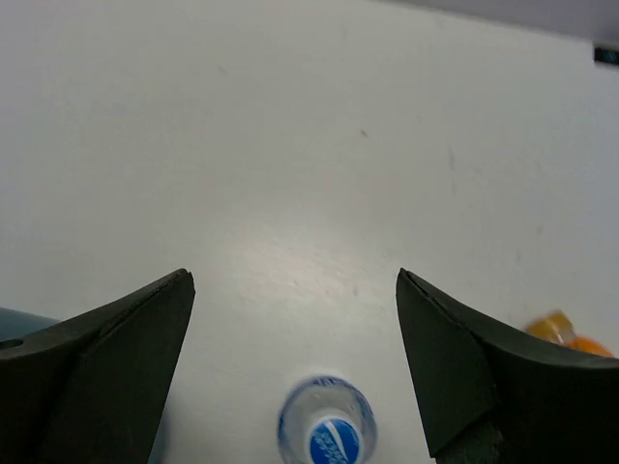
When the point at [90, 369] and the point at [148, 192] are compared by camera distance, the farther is the point at [148, 192].
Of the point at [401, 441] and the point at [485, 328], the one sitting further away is the point at [401, 441].
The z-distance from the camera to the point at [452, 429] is 9.4 cm.
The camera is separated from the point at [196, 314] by 40.6 cm.
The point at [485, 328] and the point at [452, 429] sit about 2.7 cm from each other.
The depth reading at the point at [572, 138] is 46.3 cm.
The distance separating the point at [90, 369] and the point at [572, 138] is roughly 55.4 cm.
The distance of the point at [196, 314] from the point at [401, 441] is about 24.4 cm.
